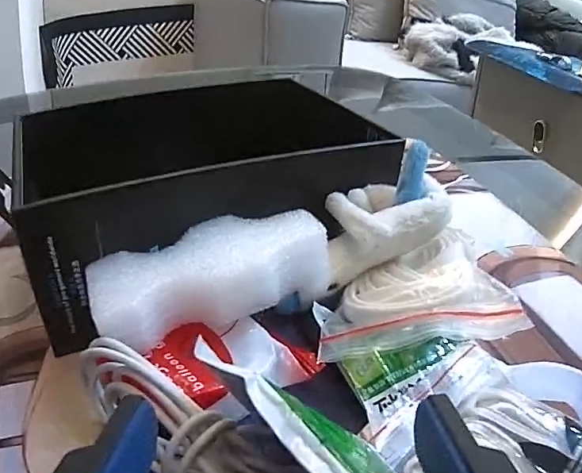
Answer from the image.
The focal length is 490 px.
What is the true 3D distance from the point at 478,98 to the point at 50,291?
From the point at 478,98 to the point at 50,291 it is 95.5 cm.

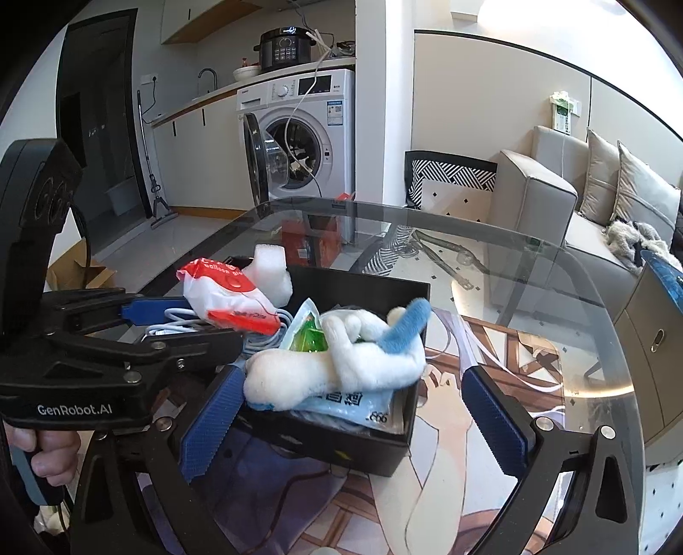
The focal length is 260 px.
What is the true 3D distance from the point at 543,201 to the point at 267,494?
From the point at 543,201 to the point at 267,494 it is 87.7 cm.

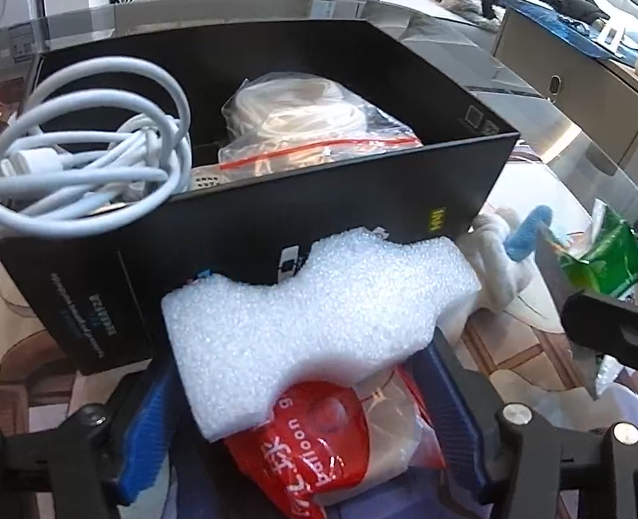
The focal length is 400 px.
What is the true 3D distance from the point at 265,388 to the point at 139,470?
From the point at 265,388 to the point at 139,470 it is 3.5 cm.

